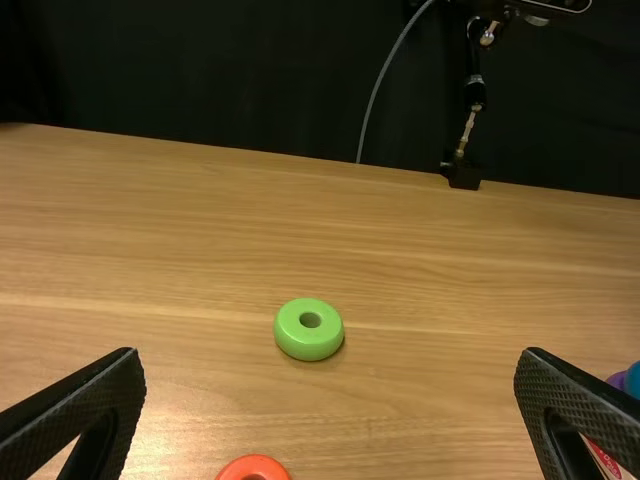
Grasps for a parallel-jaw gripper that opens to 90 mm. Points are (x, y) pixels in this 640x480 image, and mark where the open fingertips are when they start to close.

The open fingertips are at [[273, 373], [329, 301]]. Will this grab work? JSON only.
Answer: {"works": true}

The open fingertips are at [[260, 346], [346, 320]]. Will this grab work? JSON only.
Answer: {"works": true}

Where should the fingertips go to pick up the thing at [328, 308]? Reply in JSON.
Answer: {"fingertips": [[260, 326], [355, 343]]}

